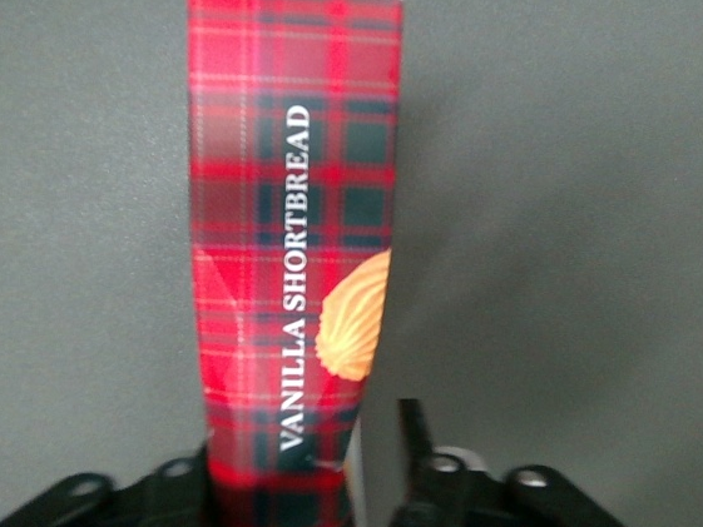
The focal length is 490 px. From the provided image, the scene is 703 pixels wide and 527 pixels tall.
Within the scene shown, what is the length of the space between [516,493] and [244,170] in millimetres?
86

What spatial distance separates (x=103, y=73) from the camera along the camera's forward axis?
0.181 meters

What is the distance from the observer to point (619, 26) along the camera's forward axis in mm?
191

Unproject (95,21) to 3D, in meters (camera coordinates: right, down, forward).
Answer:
(-0.094, -0.089, 0.179)

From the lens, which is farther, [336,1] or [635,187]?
[635,187]

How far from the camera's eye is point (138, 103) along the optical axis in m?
0.184

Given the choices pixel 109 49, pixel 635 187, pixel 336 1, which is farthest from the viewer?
pixel 635 187

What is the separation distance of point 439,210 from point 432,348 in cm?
5.9

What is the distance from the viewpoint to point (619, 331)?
21.2 cm

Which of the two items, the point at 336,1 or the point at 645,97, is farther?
the point at 645,97

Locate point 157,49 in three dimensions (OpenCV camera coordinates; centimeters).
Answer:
(-7.3, -8.0, 18.1)

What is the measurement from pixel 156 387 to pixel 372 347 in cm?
13.5

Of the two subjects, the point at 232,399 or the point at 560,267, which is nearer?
the point at 232,399

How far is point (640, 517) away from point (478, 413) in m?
0.099

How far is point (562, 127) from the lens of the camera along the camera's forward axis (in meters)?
0.196

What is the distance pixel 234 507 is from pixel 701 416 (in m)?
0.221

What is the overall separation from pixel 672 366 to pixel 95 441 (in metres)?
0.253

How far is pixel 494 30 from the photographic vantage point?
0.618ft

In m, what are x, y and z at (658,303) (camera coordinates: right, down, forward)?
(0.135, 0.018, 0.211)

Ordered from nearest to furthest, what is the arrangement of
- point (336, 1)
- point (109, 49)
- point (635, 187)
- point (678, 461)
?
point (336, 1)
point (109, 49)
point (635, 187)
point (678, 461)

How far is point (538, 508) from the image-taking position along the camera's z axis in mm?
95

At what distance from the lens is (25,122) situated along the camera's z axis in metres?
0.182

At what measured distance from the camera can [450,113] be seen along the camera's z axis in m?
0.192
